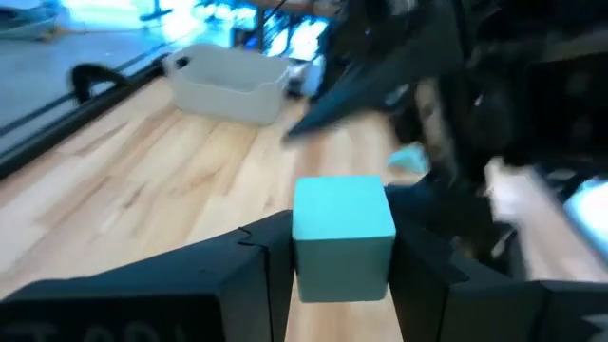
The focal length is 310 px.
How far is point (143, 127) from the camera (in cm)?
47.7
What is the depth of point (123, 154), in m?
0.419
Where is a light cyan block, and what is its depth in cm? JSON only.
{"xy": [343, 236], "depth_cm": 9.4}
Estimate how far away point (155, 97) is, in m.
0.558
